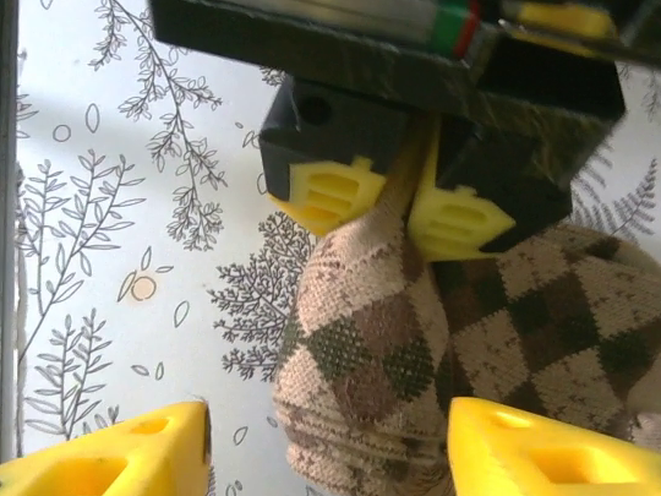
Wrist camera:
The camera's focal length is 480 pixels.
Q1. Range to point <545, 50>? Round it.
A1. Measured from the camera, point <545, 50> is 7 centimeters away.

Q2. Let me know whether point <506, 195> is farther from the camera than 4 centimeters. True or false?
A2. True

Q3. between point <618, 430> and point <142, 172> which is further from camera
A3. Looking at point <618, 430> and point <142, 172>, the one further back is point <142, 172>.

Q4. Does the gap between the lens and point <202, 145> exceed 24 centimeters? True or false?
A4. False

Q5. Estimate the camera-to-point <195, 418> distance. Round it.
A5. Measured from the camera, point <195, 418> is 8 centimeters away.

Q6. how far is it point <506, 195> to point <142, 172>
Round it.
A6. Measured point to point, point <506, 195> and point <142, 172> are 12 centimeters apart.

